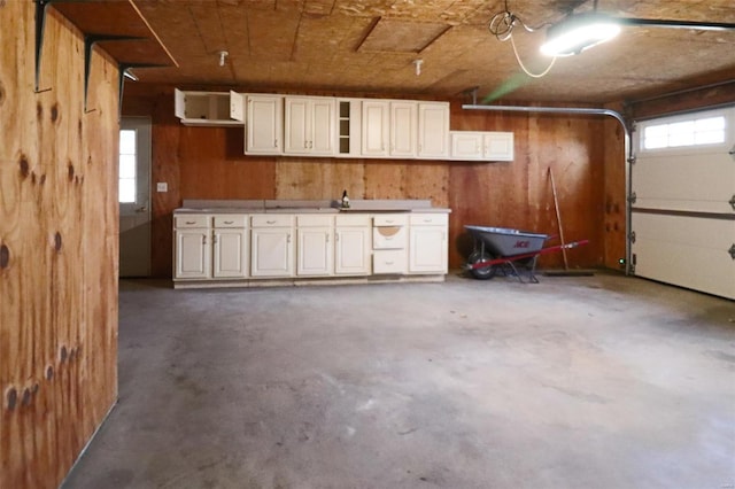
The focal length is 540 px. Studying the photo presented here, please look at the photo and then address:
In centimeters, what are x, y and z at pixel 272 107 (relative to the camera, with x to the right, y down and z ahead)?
(-115, -167, 655)

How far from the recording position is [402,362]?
362 centimetres

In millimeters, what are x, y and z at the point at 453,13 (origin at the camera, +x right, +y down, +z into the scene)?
(630, -1704, 3967)

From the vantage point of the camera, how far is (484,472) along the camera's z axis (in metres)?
2.19

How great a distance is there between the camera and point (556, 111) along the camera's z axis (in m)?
7.62

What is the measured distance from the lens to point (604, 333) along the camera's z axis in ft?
14.3

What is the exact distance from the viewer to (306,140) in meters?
6.67

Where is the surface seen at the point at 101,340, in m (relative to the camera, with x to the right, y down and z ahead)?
(-1.26, 0.46, 2.56)

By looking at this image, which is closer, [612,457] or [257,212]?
[612,457]

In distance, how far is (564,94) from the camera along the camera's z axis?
7.26m

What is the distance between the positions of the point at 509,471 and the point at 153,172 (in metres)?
5.91

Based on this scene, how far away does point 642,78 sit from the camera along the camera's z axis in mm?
6117

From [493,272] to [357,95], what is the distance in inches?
116

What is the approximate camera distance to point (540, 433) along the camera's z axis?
255 cm

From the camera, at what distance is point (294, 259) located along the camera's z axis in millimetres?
6398

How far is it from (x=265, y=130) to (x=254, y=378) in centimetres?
398

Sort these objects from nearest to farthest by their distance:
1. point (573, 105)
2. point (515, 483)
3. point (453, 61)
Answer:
point (515, 483) < point (453, 61) < point (573, 105)

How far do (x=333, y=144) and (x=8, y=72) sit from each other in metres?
5.30

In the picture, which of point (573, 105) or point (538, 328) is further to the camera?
point (573, 105)

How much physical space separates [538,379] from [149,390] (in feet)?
7.50

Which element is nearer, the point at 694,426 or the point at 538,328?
the point at 694,426

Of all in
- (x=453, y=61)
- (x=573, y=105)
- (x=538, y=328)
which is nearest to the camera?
(x=538, y=328)

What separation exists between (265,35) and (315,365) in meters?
2.88
